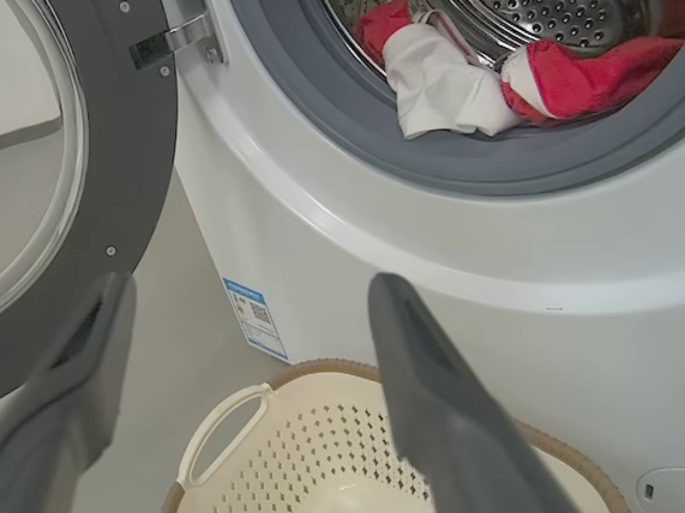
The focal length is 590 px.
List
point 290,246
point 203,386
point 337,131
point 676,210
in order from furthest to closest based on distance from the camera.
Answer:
point 203,386
point 290,246
point 337,131
point 676,210

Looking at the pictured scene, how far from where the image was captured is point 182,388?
0.672m

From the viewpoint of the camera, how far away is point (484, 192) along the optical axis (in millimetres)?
382

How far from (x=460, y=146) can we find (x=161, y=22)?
221mm

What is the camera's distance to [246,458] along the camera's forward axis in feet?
1.568

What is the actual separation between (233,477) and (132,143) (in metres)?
0.271

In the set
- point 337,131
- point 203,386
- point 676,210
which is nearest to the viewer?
point 676,210

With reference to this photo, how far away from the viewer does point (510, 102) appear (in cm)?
38.6

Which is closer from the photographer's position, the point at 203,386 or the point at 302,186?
the point at 302,186

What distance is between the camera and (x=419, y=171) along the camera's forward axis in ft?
1.303

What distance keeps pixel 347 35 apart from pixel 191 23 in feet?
0.386

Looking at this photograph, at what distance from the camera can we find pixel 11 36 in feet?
1.074

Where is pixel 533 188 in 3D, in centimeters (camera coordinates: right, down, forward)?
(10.8, -4.0, 35.9)

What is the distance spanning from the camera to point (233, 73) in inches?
17.18

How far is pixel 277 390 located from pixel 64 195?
232mm

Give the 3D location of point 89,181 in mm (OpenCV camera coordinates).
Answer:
(-179, -52, 391)

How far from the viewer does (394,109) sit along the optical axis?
41.9 centimetres

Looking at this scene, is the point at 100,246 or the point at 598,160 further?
the point at 100,246

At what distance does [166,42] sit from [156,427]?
16.67 inches

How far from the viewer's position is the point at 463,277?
42.8 centimetres

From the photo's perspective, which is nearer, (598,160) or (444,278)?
(598,160)

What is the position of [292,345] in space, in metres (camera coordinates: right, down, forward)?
(-0.053, 0.093, 0.625)
